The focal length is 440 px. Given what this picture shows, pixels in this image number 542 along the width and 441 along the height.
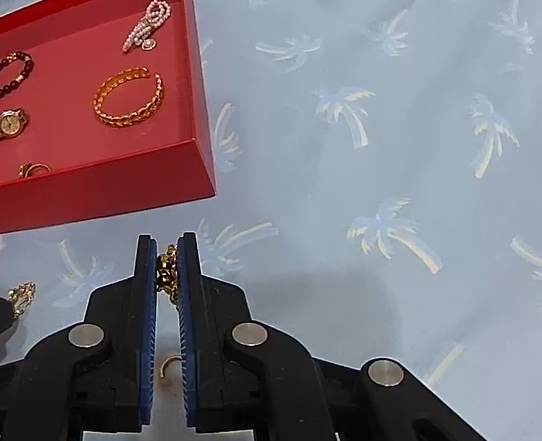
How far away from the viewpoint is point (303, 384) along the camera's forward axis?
73mm

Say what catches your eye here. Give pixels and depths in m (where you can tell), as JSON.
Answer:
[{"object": "tray", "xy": [53, 208], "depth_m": 0.242}, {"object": "gold chain", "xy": [166, 272]}, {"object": "watch", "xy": [8, 125], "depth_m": 0.302}]

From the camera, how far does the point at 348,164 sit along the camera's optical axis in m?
0.257

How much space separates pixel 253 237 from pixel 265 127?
81mm

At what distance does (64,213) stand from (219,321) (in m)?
0.198

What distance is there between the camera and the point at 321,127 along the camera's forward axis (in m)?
0.274

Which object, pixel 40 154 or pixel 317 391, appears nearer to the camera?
pixel 317 391

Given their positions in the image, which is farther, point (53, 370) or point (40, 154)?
point (40, 154)

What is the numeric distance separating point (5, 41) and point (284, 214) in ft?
1.152

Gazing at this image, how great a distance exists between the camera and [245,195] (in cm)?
25.5

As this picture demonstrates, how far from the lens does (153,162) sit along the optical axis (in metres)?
0.221

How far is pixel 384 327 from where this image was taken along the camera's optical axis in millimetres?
204

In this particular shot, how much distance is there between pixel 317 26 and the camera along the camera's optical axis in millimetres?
326

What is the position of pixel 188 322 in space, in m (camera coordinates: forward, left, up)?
(0.089, 0.016, -0.022)

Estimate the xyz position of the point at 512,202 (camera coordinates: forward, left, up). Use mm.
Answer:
(226, -140, 4)

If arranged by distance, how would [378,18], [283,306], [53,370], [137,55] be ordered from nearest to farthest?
[53,370], [283,306], [378,18], [137,55]

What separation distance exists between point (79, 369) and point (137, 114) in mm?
251

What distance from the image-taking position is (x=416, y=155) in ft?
0.827
